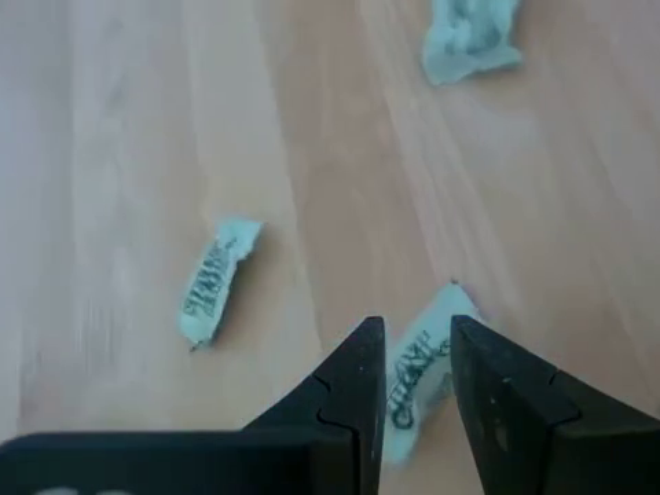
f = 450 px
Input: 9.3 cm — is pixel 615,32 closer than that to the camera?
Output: no
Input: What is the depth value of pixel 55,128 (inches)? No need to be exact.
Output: approximately 12 in
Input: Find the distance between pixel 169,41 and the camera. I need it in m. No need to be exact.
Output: approximately 0.25 m
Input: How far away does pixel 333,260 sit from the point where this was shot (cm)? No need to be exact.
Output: approximately 16 cm
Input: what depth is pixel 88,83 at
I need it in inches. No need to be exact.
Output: approximately 11 in
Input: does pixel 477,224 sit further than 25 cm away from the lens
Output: no
